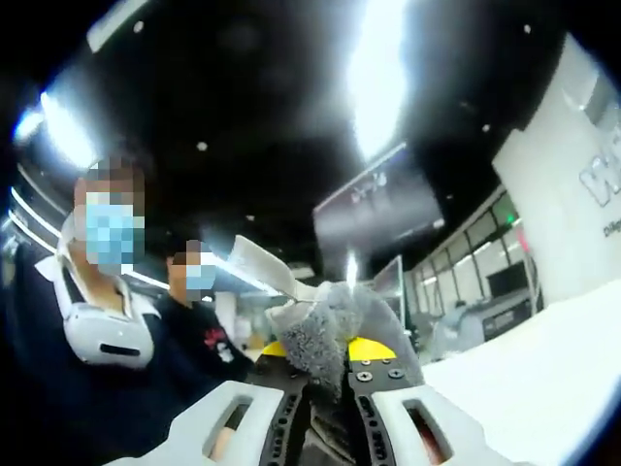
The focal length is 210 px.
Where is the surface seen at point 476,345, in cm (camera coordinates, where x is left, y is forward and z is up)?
(-158.6, 150.1, -107.1)

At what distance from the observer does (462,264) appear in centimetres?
381.0

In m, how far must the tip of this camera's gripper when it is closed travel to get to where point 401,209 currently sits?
0.62

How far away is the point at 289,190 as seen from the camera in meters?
2.65

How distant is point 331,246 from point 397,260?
388mm

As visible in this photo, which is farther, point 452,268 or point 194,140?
point 452,268

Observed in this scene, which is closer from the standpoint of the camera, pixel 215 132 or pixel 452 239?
pixel 215 132

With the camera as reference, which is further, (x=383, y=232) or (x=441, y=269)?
(x=441, y=269)

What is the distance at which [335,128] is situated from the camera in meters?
1.90

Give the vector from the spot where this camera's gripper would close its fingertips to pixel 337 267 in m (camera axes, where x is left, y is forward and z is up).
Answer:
(-0.046, 0.798, -0.059)

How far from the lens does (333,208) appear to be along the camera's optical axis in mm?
977

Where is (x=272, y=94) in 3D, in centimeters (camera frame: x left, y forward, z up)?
(47.0, 145.0, 132.4)

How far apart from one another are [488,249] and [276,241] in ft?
13.45

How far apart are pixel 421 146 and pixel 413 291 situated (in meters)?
4.22

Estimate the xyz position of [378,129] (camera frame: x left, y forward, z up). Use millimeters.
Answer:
(-502, 1653, 1044)

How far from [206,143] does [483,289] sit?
16.472 feet

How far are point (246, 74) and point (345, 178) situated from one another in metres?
1.75

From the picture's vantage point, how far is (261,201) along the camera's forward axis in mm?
2743

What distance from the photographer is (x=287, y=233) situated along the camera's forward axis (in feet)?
11.63

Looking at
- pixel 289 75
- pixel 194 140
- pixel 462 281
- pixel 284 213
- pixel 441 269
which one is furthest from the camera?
pixel 441 269

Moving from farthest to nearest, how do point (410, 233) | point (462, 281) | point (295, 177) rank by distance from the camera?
point (462, 281), point (295, 177), point (410, 233)

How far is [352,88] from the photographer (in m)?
1.50

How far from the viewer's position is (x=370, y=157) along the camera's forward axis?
2294mm

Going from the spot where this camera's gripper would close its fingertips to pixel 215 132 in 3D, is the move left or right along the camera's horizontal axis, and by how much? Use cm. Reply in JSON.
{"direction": "left", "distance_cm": 109.7}

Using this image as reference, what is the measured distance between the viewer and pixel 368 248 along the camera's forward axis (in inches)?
30.92

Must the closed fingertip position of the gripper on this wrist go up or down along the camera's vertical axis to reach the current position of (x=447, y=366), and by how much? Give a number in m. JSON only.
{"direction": "down", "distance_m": 0.312}

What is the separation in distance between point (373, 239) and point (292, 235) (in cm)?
297.6
